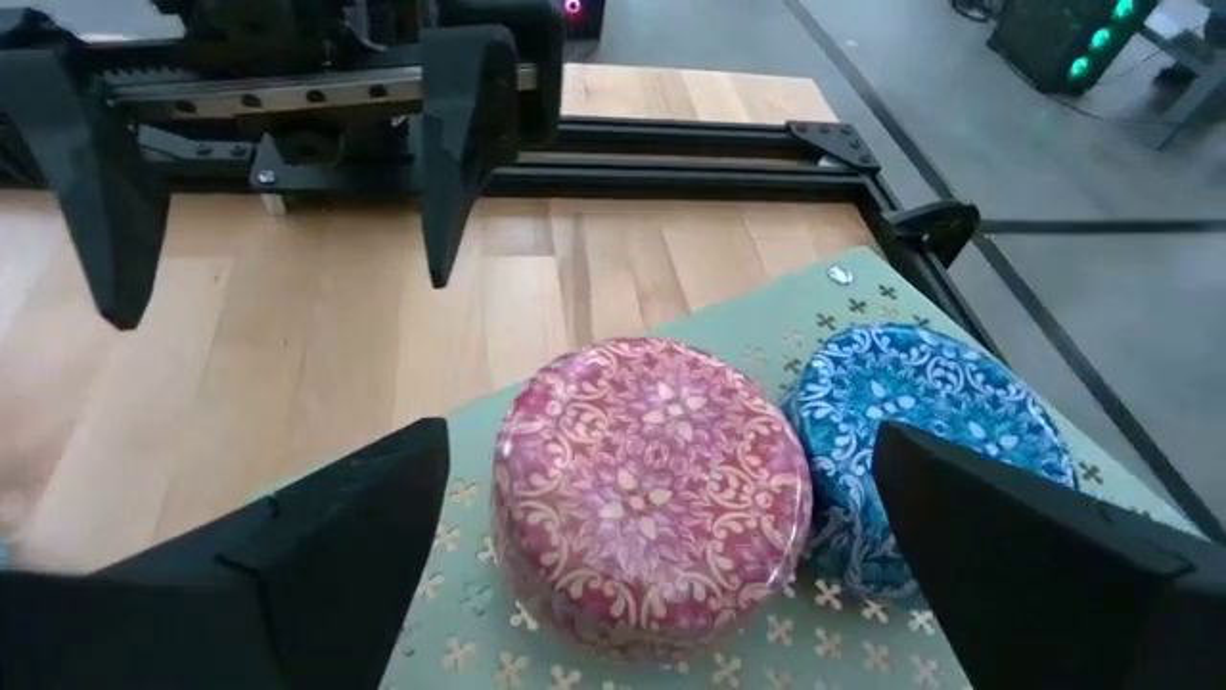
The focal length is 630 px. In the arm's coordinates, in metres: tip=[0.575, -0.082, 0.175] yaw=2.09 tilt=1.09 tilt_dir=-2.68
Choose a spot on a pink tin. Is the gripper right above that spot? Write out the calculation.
Pink tin: pixel (652, 478)
Going straight down, the gripper lands at: (662, 475)
Error right in the image ~ -0.001 m
Error up in the image ~ 0.000 m
Image right, in the arm's axes = (cos(yaw), sin(yaw)) = (cos(2.09), sin(2.09)) = (-0.496, 0.868)
Image up, in the arm's axes = (-sin(yaw), cos(yaw)) = (-0.868, -0.496)
Move = error right * image right + error up * image up = -0.001 * (-0.496, 0.868) + 0.000 * (-0.868, -0.496) = (0.000, -0.001) m
Target = tip + move = (0.575, -0.082) + (0.000, -0.001) = (0.575, -0.083) m
Distance to move = sqrt(0.000**2 + (-0.001)**2) = 0.001 m
Lined up (within 0.02 m)? 0.001 < 0.02, so yes
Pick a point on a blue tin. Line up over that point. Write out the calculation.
Blue tin: pixel (933, 376)
Going straight down, the gripper lands at: (662, 475)
Error right in the image ~ 0.068 m
Error up in the image ~ 0.034 m
Image right, in the arm's axes = (cos(yaw), sin(yaw)) = (cos(2.09), sin(2.09)) = (-0.496, 0.868)
Image up, in the arm's axes = (-sin(yaw), cos(yaw)) = (-0.868, -0.496)
Move = error right * image right + error up * image up = 0.068 * (-0.496, 0.868) + 0.034 * (-0.868, -0.496) = (-0.063, 0.042) m
Target = tip + move = (0.575, -0.082) + (-0.063, 0.042) = (0.512, -0.040) m
Distance to move = sqrt((-0.063)**2 + 0.042**2) = 0.076 m
Lined up before moving (within 0.02 m)? 0.076 >= 0.02, so no
